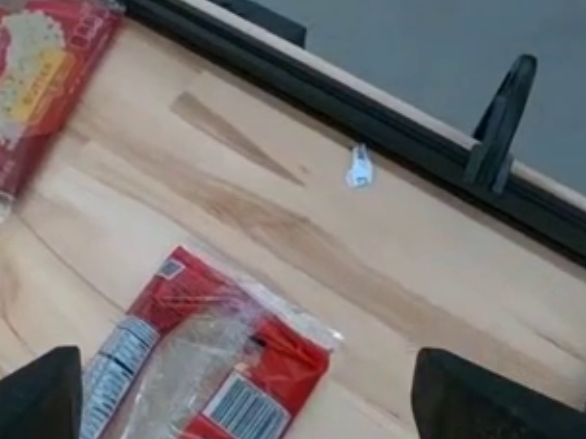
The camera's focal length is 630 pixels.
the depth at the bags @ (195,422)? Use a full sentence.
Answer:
In camera coordinates, the bags @ (195,422) have a depth of 303 mm.
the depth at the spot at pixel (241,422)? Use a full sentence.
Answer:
In camera coordinates, the spot at pixel (241,422) has a depth of 305 mm.
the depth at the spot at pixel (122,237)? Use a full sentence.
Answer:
In camera coordinates, the spot at pixel (122,237) has a depth of 364 mm.
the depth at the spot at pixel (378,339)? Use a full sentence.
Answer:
In camera coordinates, the spot at pixel (378,339) has a depth of 348 mm.
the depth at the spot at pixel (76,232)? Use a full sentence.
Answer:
In camera coordinates, the spot at pixel (76,232) has a depth of 363 mm.
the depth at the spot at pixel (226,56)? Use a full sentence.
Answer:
In camera coordinates, the spot at pixel (226,56) has a depth of 428 mm.
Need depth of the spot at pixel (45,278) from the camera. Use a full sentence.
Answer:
The depth at the spot at pixel (45,278) is 346 mm.
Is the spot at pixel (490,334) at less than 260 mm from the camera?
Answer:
no
